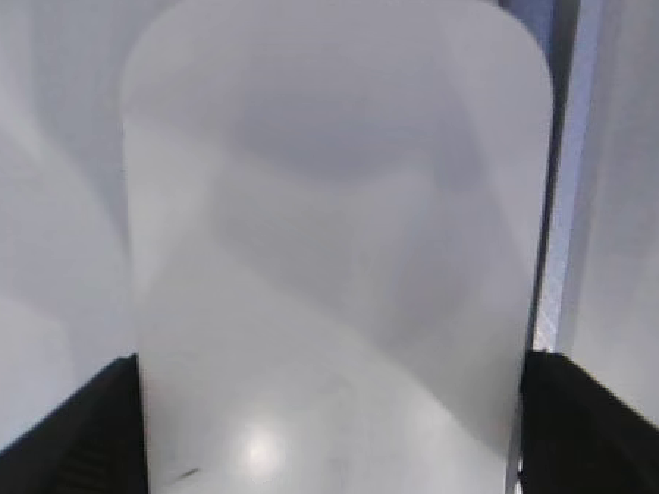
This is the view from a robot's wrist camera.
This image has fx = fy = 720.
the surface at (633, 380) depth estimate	18 cm.
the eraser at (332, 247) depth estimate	10 cm.
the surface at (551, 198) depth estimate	15 cm.
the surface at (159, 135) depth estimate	10 cm.
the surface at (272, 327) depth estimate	10 cm.
